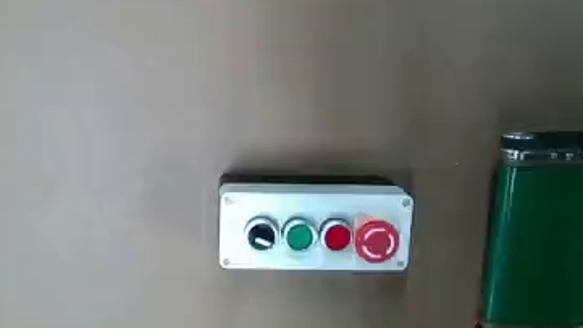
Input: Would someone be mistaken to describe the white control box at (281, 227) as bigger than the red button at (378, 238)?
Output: no
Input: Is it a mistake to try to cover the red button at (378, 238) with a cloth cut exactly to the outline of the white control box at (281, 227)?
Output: no
